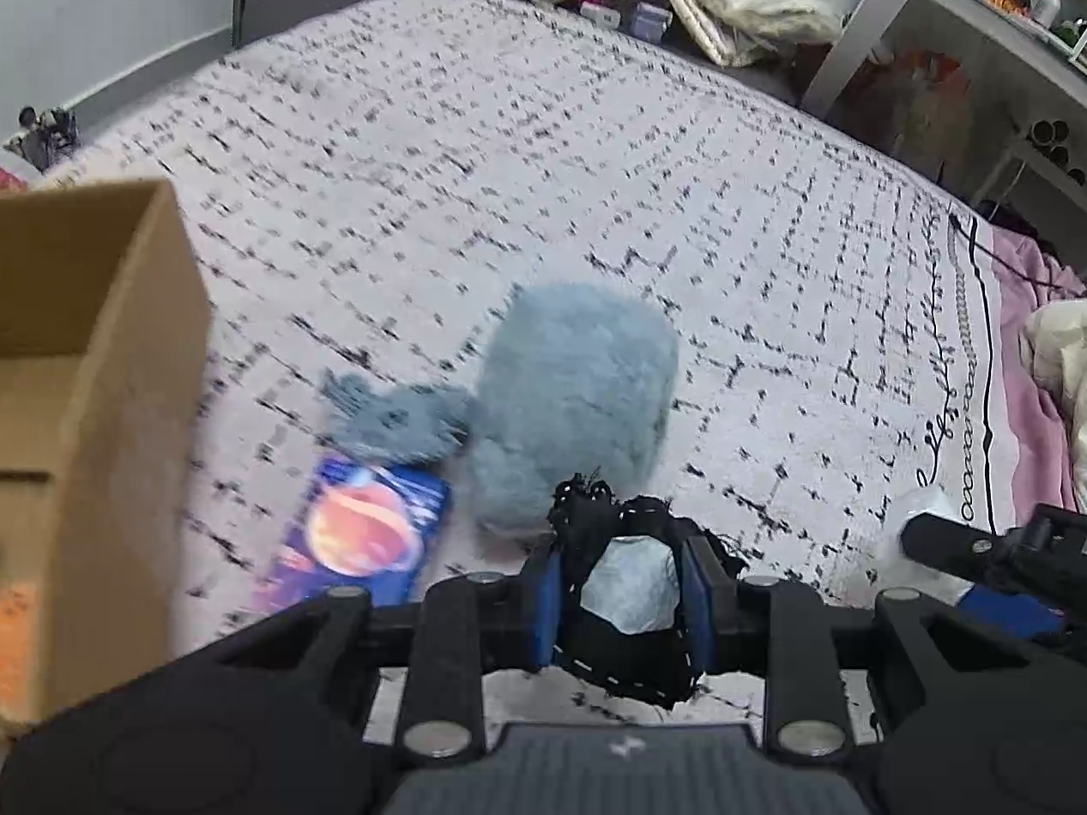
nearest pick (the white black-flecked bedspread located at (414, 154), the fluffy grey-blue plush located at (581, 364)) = fluffy grey-blue plush
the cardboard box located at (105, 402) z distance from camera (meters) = 0.135
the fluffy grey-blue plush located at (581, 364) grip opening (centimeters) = 6.6
